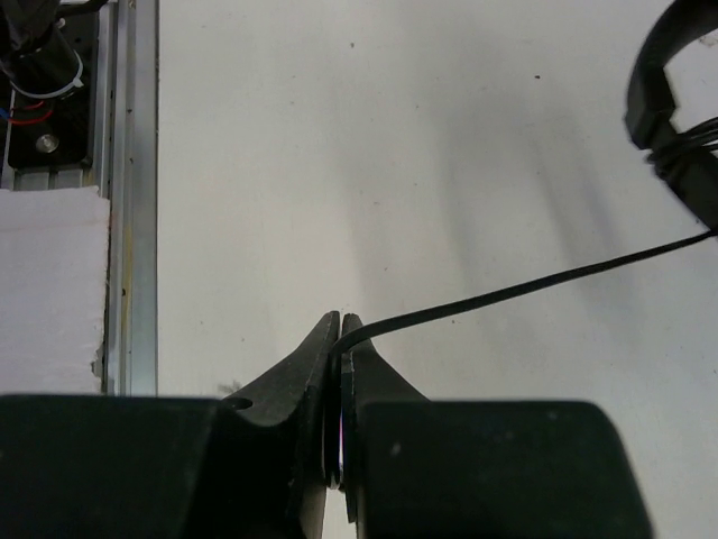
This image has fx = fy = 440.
Of the surface at (619, 51) and the surface at (31, 39), the one farther from the camera is the surface at (619, 51).
The surface at (325, 506) appears at a camera distance of 8.6 cm.
Measured from the camera, the surface at (351, 216) is 41.7 cm away.
Measured in 3D, the distance from the surface at (273, 32) to the surface at (31, 39) is 22.8 cm.
From where the picture was taken, the surface at (273, 32) is about 48.6 cm away.
Out of the surface at (154, 154) and the surface at (138, 468), the one further from the camera is the surface at (154, 154).
A straight line from the surface at (154, 154) to the surface at (619, 51) would be 54.1 cm long.
